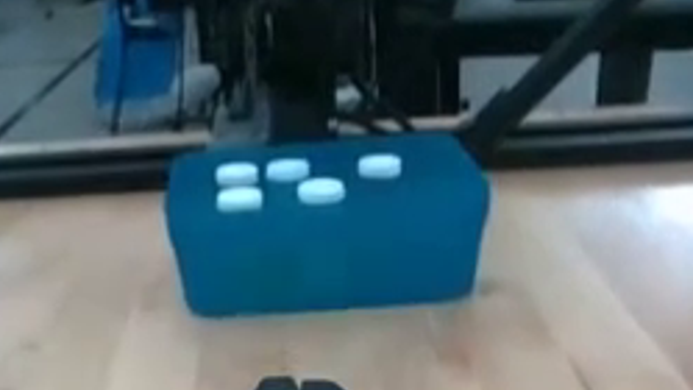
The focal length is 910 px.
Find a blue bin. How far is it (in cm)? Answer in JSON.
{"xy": [377, 249], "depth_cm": 50.3}
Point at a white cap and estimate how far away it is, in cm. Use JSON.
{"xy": [321, 190], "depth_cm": 52.2}
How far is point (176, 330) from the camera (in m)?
0.514
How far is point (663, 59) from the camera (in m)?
1.052
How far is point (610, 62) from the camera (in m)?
1.068
